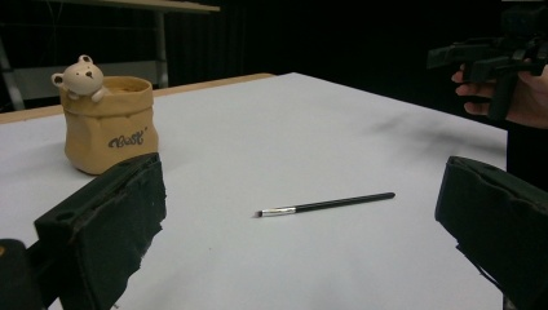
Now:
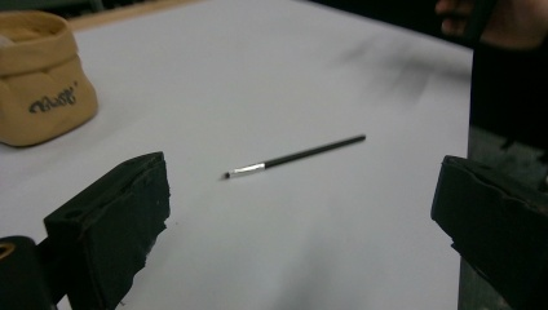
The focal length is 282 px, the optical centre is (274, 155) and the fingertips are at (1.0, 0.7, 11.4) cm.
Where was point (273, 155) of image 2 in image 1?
[304, 202]
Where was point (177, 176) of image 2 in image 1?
[216, 210]
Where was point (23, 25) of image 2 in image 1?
[118, 85]
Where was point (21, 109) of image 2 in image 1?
[103, 143]
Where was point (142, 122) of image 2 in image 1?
[192, 165]
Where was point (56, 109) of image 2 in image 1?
[127, 146]
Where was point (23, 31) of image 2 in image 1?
[117, 90]
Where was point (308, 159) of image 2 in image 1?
[337, 208]
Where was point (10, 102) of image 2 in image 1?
[98, 137]
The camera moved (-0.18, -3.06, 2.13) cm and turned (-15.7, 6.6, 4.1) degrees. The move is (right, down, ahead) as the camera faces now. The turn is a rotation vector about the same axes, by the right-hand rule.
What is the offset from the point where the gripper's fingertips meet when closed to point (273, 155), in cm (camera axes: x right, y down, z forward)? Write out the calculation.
In image 1: (304, 202)
Lens distortion: small
Corrected for the turn = (304, 202) rotated by (15.7, -6.6, -4.1) degrees = (272, 123)
Shift in y = 123 - 155 = -32 px
Pixels from centre = 123 - 155 = -32 px
Depth = (focal length * move down - pixels from centre * move ahead) / shift = (282 * (-3.06) - (-32) * 2.13) / (-32) = (-862.92 - (-68.16)) / (-32) = -794.76 / (-32) = 24.8 cm
Right of the camera = (x - centre x) * depth / focal length = (273 - 274) * 24.8 / 282 = -0.1 cm
Down from the camera = (y - centre y) * depth / focal length = (155 - 155) * 24.8 / 282 = 0.0 cm
Offset = (right, down, depth) - fingertips = (-0.1, 0.0, 24.8) - (1.0, 0.7, 11.4) = (-1.1, -0.7, 13.4) cm
Between the fingers? no
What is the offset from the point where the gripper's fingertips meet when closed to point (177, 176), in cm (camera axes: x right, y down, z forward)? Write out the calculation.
In image 1: (216, 210)
Lens distortion: small
Corrected for the turn = (216, 210) rotated by (15.7, -6.6, -4.1) degrees = (184, 138)
Shift in y = 138 - 176 = -38 px
Pixels from centre = 138 - 155 = -17 px
Depth = (focal length * move down - pixels from centre * move ahead) / shift = (282 * (-3.06) - (-17) * 2.13) / (-38) = (-862.92 - (-36.21)) / (-38) = -826.71 / (-38) = 21.8 cm
Right of the camera = (x - centre x) * depth / focal length = (177 - 274) * 21.8 / 282 = -7.5 cm
Down from the camera = (y - centre y) * depth / focal length = (176 - 155) * 21.8 / 282 = 1.6 cm
Offset = (right, down, depth) - fingertips = (-7.5, 1.6, 21.8) - (1.0, 0.7, 11.4) = (-8.5, 0.9, 10.4) cm
Between the fingers? no
